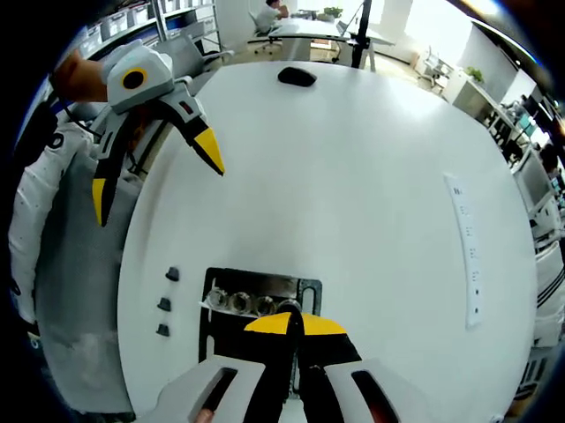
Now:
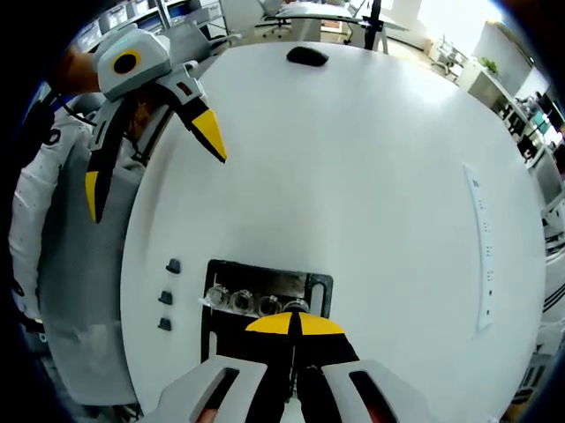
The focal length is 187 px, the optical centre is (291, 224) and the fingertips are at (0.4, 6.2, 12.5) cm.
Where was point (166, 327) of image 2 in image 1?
[164, 333]
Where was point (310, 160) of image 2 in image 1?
[300, 174]
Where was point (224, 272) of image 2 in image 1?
[222, 277]
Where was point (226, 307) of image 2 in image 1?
[225, 308]
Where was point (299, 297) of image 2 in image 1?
[292, 297]
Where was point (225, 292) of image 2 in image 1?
[224, 294]
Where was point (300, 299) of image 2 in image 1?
[292, 299]
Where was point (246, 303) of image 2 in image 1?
[244, 304]
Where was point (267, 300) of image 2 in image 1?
[263, 300]
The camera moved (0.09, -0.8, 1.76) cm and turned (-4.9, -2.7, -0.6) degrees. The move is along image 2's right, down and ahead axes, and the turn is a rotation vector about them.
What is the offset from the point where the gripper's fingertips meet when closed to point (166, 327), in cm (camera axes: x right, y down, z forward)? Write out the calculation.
Same point in image 1: (164, 333)
Lens distortion: large, but it has little effect on this depth
With the camera's turn undone = (164, 333) rotated by (4.9, 2.7, 0.6) degrees = (181, 309)
Parallax in y = 309 - 327 = -18 px
Pixels from centre = 309 - 224 = 85 px
Depth = (focal length * move down - pixels from centre * move ahead) / parallax = (187 * (-0.8) - 85 * 1.76) / (-18) = (-149.6 - 149.6) / (-18) = -299.2 / (-18) = 16.6 cm
Right of the camera ~ -15.3 cm
Down from the camera ~ 12.6 cm
From the fingertips = (right, down, depth) - fingertips = (-15.3, 12.6, 16.6) - (0.4, 6.2, 12.5) = (-15.7, 6.4, 4.1) cm
Would the fingertips close on that exact spot? no
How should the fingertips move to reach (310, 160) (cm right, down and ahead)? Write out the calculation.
Same point in image 1: (300, 174)
Lens distortion: small
With the camera's turn undone = (300, 174) rotated by (4.9, 2.7, 0.6) degrees = (310, 156)
Parallax in y = 156 - 160 = -4 px, too small to triangulate
Estimated depth ~ 23.1 cm
Right of the camera ~ 2.4 cm
Down from the camera ~ -8.3 cm
From the fingertips = (right, down, depth) - fingertips = (2.4, -8.3, 23.1) - (0.4, 6.2, 12.5) = (2.0, -14.5, 10.6) cm
Would the fingertips close on that exact spot? no
